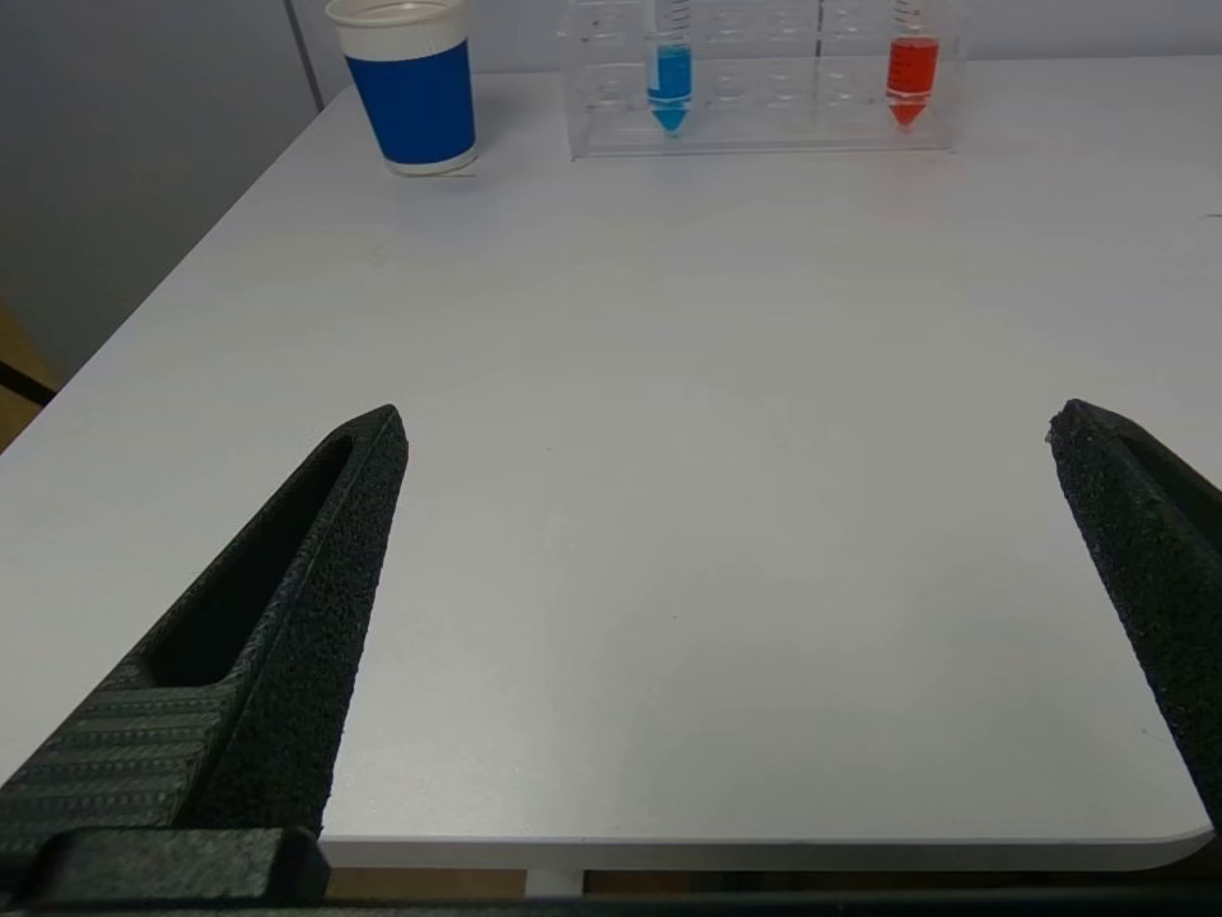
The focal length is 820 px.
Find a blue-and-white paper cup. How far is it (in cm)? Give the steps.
Location: (402, 93)
Edges: (359, 89), (471, 80)
Span in pixels = sqrt((471 - 359)^2 + (89 - 80)^2) = 112 px
Physical span: about 6.3 cm
Distance = focal length * physical span / span in pixels = 820 * 6.3 / 112 = 46.1 cm
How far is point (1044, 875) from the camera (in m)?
0.21
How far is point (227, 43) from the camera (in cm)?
68.7
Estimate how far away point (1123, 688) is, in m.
0.23
